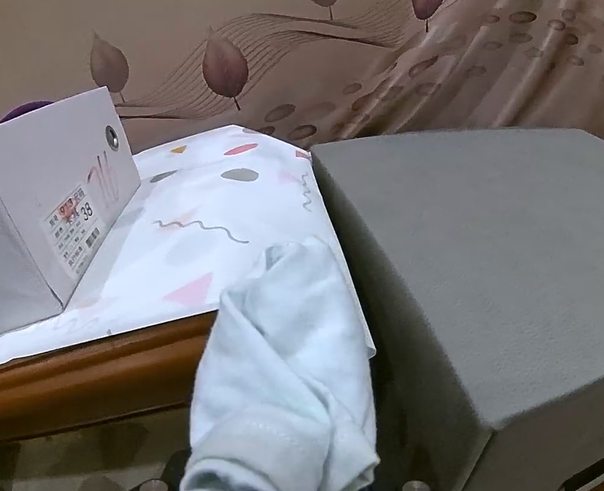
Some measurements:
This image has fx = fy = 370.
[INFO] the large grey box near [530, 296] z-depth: 6.8 inches
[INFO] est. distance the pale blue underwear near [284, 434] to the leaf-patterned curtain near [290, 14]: 18.7 inches
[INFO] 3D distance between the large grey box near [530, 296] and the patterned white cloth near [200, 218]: 8.0 inches
